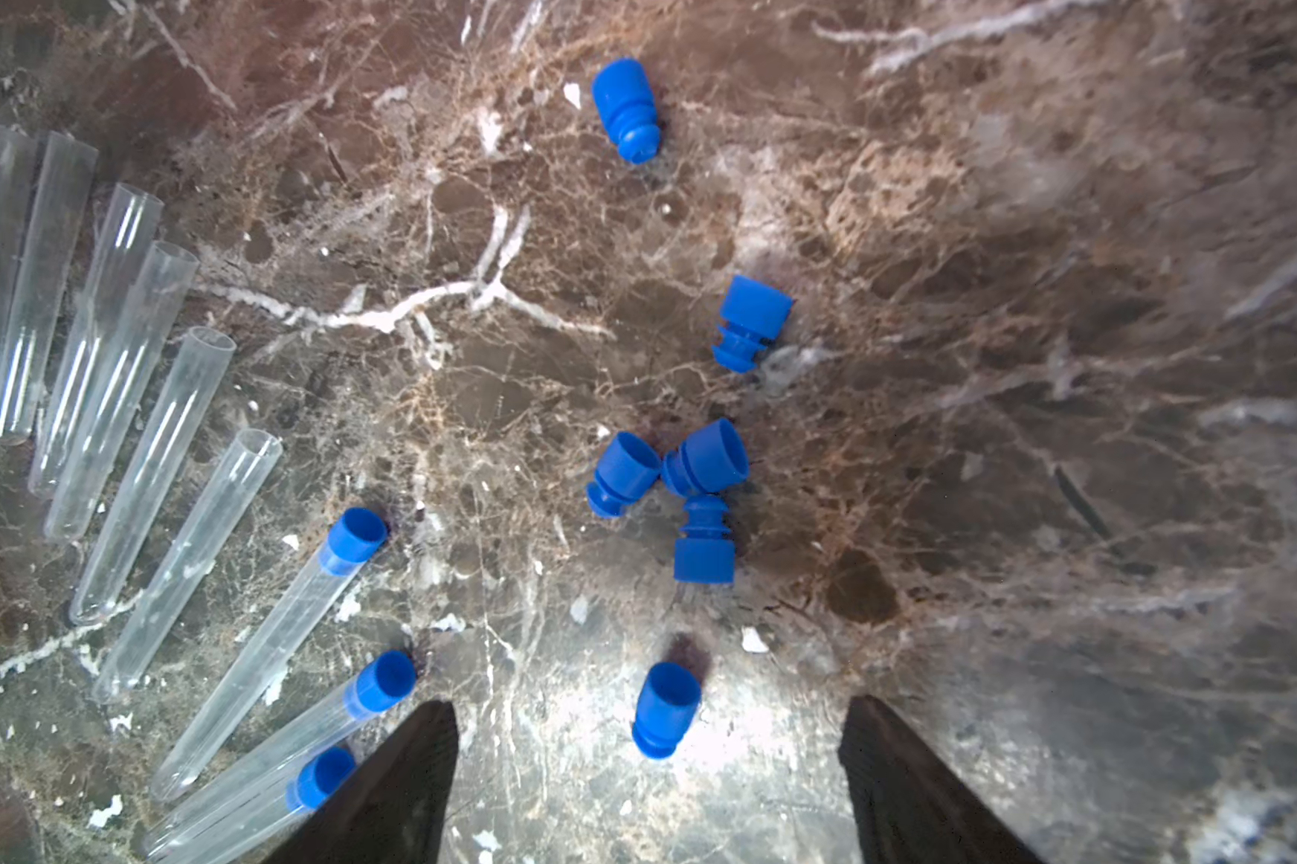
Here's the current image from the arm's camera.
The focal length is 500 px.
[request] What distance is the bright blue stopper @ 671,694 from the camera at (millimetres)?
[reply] 128 millimeters
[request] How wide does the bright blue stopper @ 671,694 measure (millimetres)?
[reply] 14 millimeters
